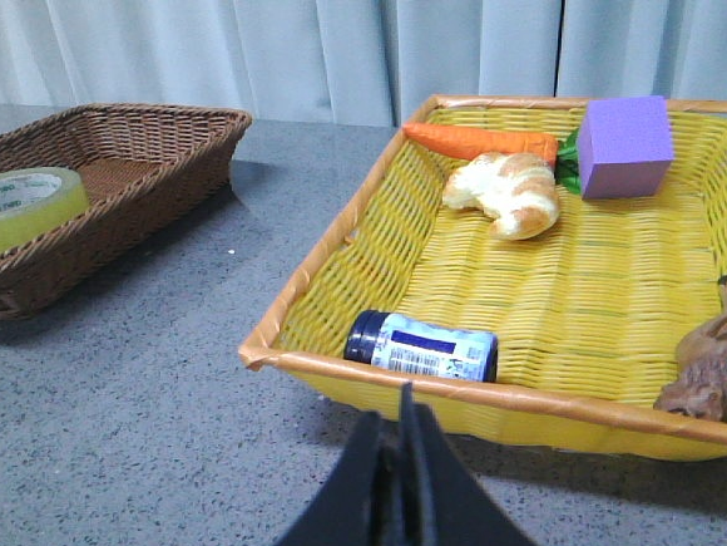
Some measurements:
- the purple cube at (627, 156) width, estimated: 2.9 inches
- sensor-to-yellow basket at (591, 301) distance: 16.7 inches
- camera range to the carrot at (454, 141): 20.8 inches
